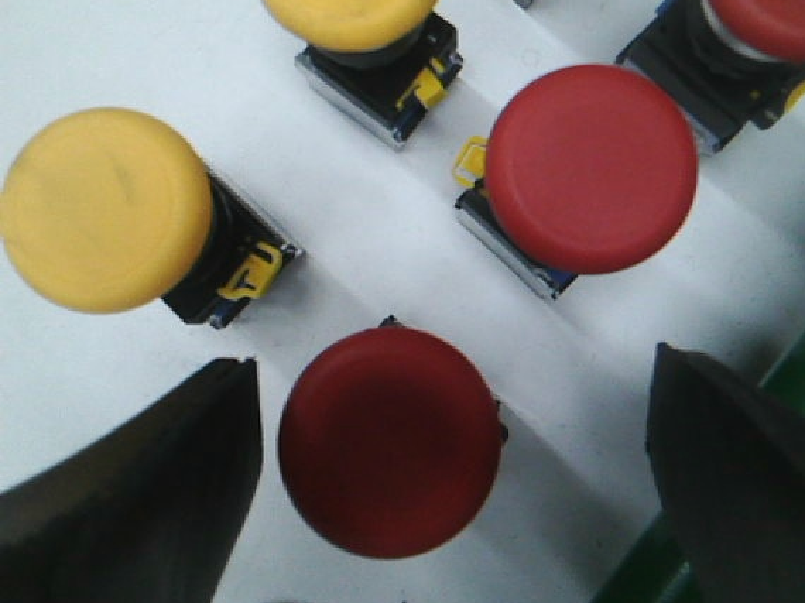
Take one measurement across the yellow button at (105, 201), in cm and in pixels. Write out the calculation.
Physical span ≈ 3.7 cm
Edge pixels: (105, 109), (105, 311)
Apparent span = 311 - 109 = 202 px
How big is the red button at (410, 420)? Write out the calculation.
Physical span ≈ 3.8 cm
Edge pixels: (308, 523), (469, 362)
Apparent span = √((469 - 308)² + (523 - 362)²) = 228 px
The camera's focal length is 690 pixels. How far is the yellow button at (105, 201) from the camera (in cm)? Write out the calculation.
Depth = focal length × physical span / apparent span = 690 × 3.7 / 202 = 12.6 cm
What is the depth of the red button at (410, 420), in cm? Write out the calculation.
Depth = focal length × physical span / apparent span = 690 × 3.8 / 228 = 11.5 cm
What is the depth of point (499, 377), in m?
0.19
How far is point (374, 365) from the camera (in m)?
0.12
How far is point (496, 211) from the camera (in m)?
0.12
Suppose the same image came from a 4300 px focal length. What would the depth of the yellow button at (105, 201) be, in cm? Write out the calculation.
Depth = focal length × physical span / apparent span = 4300 × 3.7 / 202 = 78.8 cm
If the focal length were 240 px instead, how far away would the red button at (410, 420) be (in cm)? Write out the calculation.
Depth = focal length × physical span / apparent span = 240 × 3.8 / 228 = 4.0 cm
